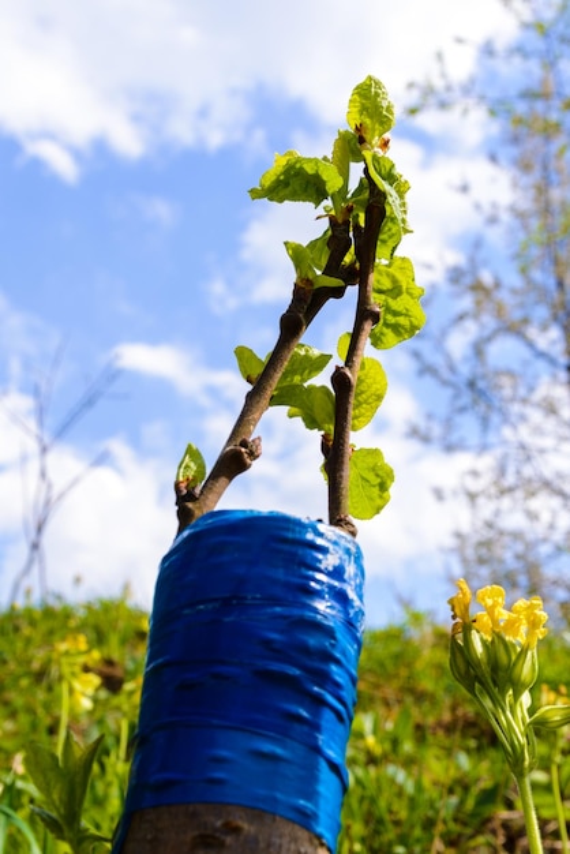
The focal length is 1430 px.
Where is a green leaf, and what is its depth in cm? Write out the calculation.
Location: (393, 202)
Endpoints: (383, 156), (390, 258)
Size in the image = sqrt((390 - 383)^2 + (258 - 156)^2) = 102 px
Real size ≈ 3.2 cm
Depth = focal length * real size / size in the image = 1430 * 3.2 / 102 = 44.9 cm
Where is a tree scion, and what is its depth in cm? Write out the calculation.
Location: (315, 285)
Endpoints: (332, 523), (381, 85)
Size in the image = sqrt((381 - 332)^2 + (523 - 85)^2) = 441 px
Real size ≈ 14.2 cm
Depth = focal length * real size / size in the image = 1430 * 14.2 / 441 = 46.0 cm
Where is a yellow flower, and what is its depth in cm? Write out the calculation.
Location: (532, 618)
Endpoints: (528, 599), (533, 648)
Size in the image = sqrt((533 - 528)^2 + (648 - 599)^2) = 49 px
Real size ≈ 1.5 cm
Depth = focal length * real size / size in the image = 1430 * 1.5 / 49 = 43.8 cm
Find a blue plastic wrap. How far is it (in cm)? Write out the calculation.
Location: (251, 669)
Endpoints: (232, 802), (273, 513)
Size in the image = sqrt((273 - 232)^2 + (802 - 513)^2) = 292 px
Real size ≈ 7.8 cm
Depth = focal length * real size / size in the image = 1430 * 7.8 / 292 = 38.2 cm
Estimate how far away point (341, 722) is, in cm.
39.0
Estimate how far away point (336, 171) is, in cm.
45.7
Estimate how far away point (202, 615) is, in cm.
38.7
